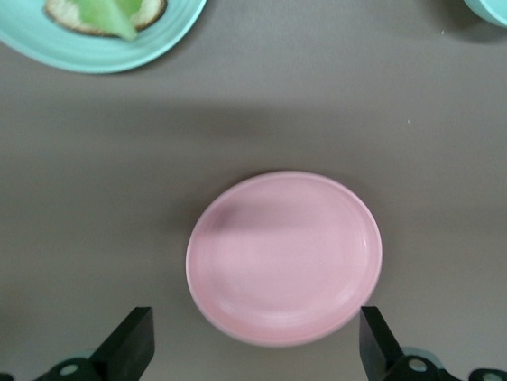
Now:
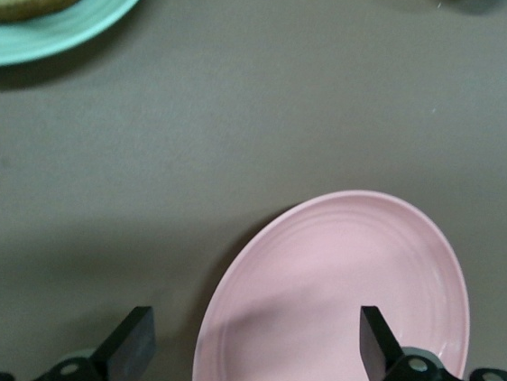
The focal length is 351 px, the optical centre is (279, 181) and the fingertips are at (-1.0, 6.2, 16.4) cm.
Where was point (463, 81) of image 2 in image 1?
[445, 101]
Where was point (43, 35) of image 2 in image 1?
[132, 46]
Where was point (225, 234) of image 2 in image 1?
[226, 175]
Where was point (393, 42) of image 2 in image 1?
[387, 62]
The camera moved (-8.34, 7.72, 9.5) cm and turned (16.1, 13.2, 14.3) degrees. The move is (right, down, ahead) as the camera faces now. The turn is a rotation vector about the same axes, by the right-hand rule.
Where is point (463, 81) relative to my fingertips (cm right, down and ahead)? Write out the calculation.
In image 1: (445, 101)
Lens distortion: small
Without the rotation = (445, 101) rotated by (-16.1, -13.2, -14.3) degrees = (341, 178)
Shift in x = 341 − 463 = -122 px
Pixels from centre = 341 − 279 = 62 px
Depth = (focal length × move right − pixels from centre × move ahead) ÷ shift = (351 × (-8.34) − 62 × 9.5) ÷ (-122) = (-2927.34 − 589) ÷ (-122) = -3516.34 ÷ (-122) = 28.8 cm
Right of the camera ≈ 15.2 cm
Down from the camera ≈ -8.3 cm
Offset = (right, down, depth) − fingertips = (15.2, -8.3, 28.8) − (-1.0, 6.2, 16.4) = (16.2, -14.5, 12.4) cm
Would the fingertips close on that exact spot? no
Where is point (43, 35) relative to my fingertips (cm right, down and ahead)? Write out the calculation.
In image 1: (132, 46)
Lens distortion: small
Without the rotation = (132, 46) rotated by (-16.1, -13.2, -14.3) degrees = (17, 193)
Shift in y = 193 − 35 = 158 px
Pixels from centre = 193 − 181 = 12 px
Depth = (focal length × move down − pixels from centre × move ahead) ÷ shift = (351 × 7.72 − 12 × 9.5) ÷ 158 = (2709.72 − 114) ÷ 158 = 2595.72 ÷ 158 = 16.4 cm
Right of the camera ≈ -11.1 cm
Down from the camera ≈ -7.0 cm
Offset = (right, down, depth) − fingertips = (-11.1, -7.0, 16.4) − (-1.0, 6.2, 16.4) = (-10.1, -13.2, 0.0) cm
Would the fingertips close on that exact spot? no
